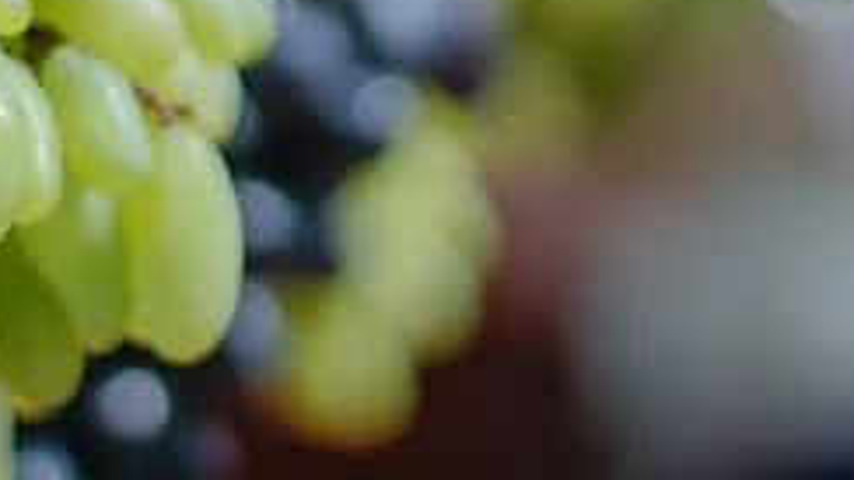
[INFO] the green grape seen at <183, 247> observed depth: 0.421 m
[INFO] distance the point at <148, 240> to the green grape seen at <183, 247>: 0.004 m
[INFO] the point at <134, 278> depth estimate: 0.423 m
